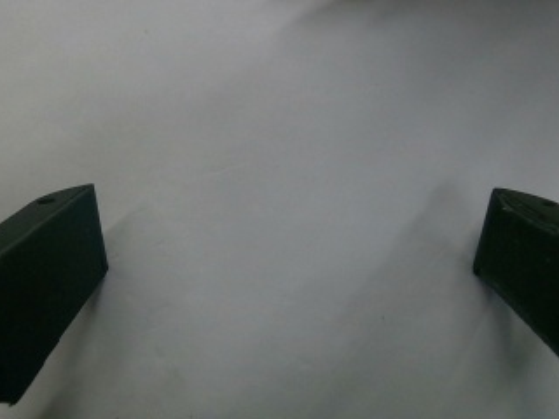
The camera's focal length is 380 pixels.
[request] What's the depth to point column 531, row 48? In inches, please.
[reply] 5.3
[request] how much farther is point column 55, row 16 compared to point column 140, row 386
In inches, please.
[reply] 1.7
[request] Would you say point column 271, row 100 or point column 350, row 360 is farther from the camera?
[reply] point column 271, row 100
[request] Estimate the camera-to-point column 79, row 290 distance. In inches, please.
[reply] 2.9
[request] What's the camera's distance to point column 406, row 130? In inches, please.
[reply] 4.6
